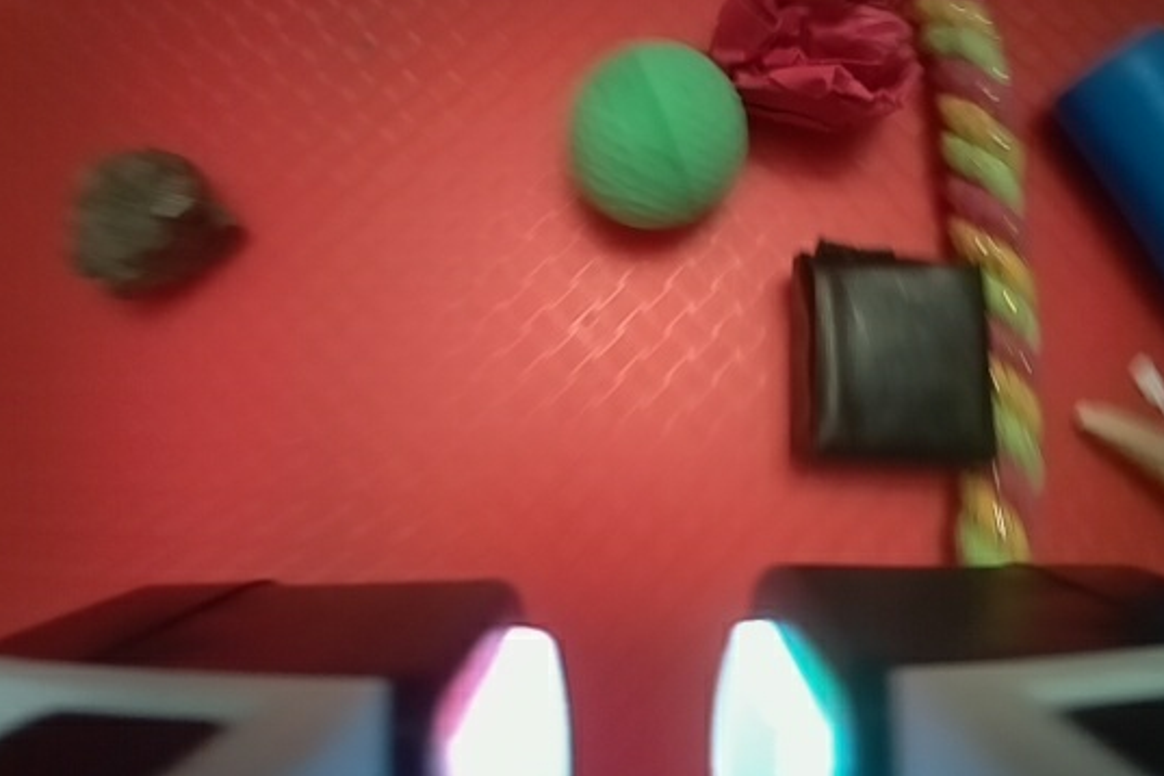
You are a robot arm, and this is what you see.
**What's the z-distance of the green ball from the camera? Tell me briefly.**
The camera is 6.2 inches from the green ball.

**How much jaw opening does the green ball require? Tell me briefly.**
Around 1.6 inches, I'd say.

